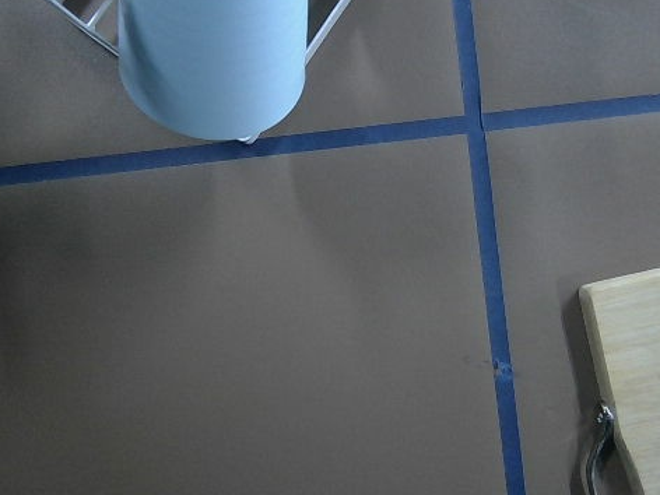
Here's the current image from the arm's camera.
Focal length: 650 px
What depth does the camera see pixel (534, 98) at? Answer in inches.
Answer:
Approximately 14in
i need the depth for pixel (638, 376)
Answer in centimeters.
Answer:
Approximately 33cm
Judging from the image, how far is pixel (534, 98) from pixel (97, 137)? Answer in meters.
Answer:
Approximately 0.24m
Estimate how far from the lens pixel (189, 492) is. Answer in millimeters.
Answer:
Approximately 353mm
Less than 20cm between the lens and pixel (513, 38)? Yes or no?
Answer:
No
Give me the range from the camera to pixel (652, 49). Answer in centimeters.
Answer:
Approximately 34cm
